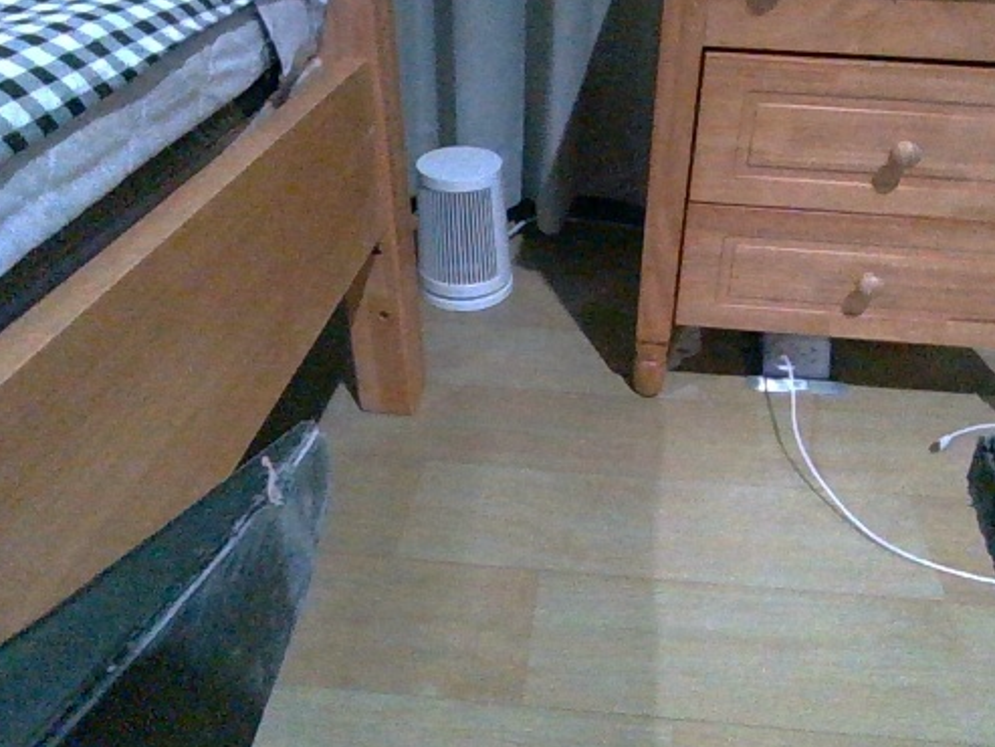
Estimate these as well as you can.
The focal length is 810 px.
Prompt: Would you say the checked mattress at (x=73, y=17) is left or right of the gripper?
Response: Left, that's it.

